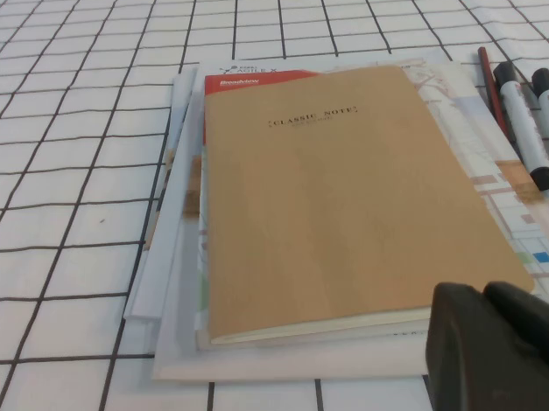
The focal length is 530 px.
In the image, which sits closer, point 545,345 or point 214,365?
point 545,345

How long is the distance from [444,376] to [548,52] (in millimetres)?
468

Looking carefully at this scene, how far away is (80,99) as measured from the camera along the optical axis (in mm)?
451

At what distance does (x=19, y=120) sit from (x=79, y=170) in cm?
10.0

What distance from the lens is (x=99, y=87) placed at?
18.35 inches

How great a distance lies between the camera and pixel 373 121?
331 mm

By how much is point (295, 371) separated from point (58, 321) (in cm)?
12.8

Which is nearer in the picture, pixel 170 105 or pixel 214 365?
pixel 214 365

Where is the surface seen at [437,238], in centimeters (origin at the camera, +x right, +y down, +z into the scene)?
(7.8, 1.6, 25.6)

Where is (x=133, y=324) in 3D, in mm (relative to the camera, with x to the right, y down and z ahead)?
(-71, 61, 268)

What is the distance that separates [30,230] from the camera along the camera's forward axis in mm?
329

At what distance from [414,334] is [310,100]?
0.18 metres

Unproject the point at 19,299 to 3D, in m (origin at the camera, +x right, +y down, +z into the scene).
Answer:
(-0.138, 0.051, 0.287)

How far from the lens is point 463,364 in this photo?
80 millimetres

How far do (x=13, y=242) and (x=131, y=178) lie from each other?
0.274ft

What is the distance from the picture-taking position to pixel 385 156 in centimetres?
30.5

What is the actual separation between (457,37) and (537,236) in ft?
0.96

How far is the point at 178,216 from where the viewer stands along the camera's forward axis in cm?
31.1

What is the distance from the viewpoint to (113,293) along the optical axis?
0.29 metres

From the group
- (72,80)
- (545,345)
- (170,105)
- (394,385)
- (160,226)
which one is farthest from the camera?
(72,80)

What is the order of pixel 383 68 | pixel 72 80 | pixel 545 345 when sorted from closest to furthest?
pixel 545 345
pixel 383 68
pixel 72 80

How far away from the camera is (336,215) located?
10.78 inches

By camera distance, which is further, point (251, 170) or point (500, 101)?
point (500, 101)
